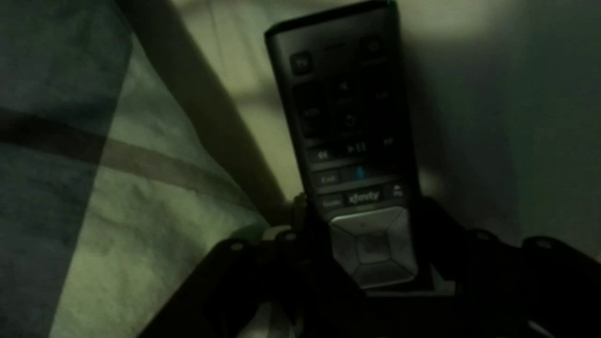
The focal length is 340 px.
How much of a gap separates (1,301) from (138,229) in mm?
35

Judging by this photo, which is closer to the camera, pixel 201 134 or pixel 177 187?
pixel 177 187

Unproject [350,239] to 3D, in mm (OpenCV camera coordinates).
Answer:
(19, 28, 141)

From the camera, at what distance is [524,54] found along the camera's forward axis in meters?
0.14

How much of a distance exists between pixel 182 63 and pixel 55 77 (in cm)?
7.2

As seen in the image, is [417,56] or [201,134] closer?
[417,56]

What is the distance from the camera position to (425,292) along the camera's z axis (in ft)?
0.47

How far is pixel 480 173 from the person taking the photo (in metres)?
0.15

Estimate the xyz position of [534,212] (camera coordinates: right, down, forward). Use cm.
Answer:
(10.2, 1.9, 15.2)

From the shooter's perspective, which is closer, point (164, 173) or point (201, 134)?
point (164, 173)

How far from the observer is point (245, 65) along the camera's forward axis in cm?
15.5

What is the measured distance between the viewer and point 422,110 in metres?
0.15

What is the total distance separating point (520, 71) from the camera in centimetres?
13.8

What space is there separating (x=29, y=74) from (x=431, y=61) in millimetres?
137

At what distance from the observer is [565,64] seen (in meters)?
0.14

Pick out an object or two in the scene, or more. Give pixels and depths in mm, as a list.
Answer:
- remote controller [352, 141]: 131 mm

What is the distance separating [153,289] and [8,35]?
0.267 feet

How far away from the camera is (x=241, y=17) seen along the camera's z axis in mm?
149
